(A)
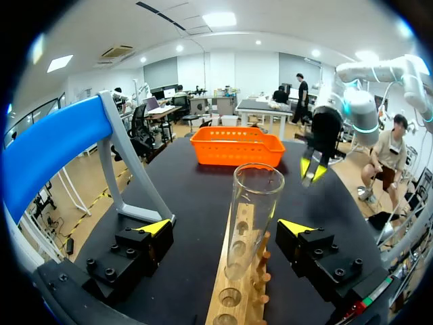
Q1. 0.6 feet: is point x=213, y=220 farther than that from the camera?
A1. yes

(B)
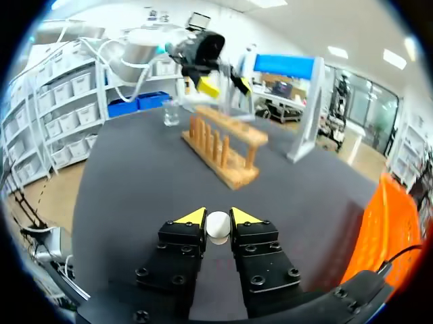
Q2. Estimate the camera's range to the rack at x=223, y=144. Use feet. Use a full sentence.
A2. Along the camera's viewing axis, the rack at x=223, y=144 is 0.8 feet out.

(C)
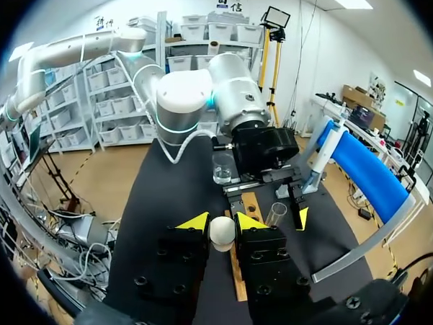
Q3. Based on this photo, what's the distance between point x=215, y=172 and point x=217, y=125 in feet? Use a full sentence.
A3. Point x=215, y=172 and point x=217, y=125 sit about 5.1 feet from each other.

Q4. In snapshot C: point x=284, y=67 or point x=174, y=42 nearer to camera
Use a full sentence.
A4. Of point x=284, y=67 and point x=174, y=42, the one in front from the camera's view is point x=174, y=42.

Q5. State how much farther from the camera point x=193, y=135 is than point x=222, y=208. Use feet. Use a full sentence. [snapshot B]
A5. The camera's distance to point x=193, y=135 is greater than its distance to point x=222, y=208 by 0.5 feet.

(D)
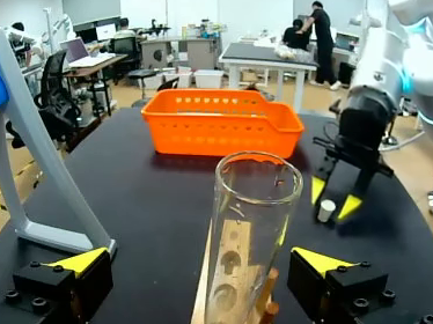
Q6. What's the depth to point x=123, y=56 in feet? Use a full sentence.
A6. The camera is separated from point x=123, y=56 by 6.7 feet.

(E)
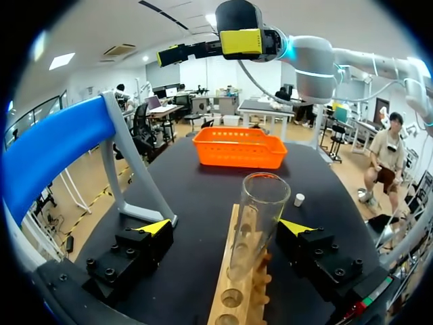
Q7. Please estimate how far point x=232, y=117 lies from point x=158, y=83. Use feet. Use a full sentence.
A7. The distance from point x=232, y=117 to point x=158, y=83 is 12.7 feet.

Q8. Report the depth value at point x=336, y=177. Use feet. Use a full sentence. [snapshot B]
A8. The depth at point x=336, y=177 is 0.9 feet.

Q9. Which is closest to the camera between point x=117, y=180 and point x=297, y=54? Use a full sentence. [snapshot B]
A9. Of point x=117, y=180 and point x=297, y=54, the lower depth value goes to point x=117, y=180.

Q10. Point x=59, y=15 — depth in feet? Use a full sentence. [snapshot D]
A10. The distance from the camera to point x=59, y=15 comes out to 14.0 feet.

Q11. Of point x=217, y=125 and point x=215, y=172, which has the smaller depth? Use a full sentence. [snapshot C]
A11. In the comparison between point x=217, y=125 and point x=215, y=172, the closer to the camera is point x=215, y=172.

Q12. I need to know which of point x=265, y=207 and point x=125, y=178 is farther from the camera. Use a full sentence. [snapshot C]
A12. Between point x=125, y=178 and point x=265, y=207, the one that lies farther from the camera is point x=125, y=178.

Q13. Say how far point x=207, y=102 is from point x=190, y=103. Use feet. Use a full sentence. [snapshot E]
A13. The distance separating point x=207, y=102 and point x=190, y=103 is roughly 2.0 feet.

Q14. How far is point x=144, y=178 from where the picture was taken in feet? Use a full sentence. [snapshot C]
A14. The estimated depth of point x=144, y=178 from the camera is 1.6 feet.

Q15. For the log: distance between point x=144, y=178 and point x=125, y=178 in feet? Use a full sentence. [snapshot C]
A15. The direct distance between point x=144, y=178 and point x=125, y=178 works out to 4.3 feet.

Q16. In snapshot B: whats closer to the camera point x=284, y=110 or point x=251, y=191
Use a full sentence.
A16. Depth-wise, of point x=284, y=110 and point x=251, y=191, the nearer is point x=251, y=191.

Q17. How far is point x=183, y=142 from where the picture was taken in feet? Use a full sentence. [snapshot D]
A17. The distance from the camera to point x=183, y=142 is 1.5 feet.

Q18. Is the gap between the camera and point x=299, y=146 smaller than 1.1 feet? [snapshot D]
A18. no

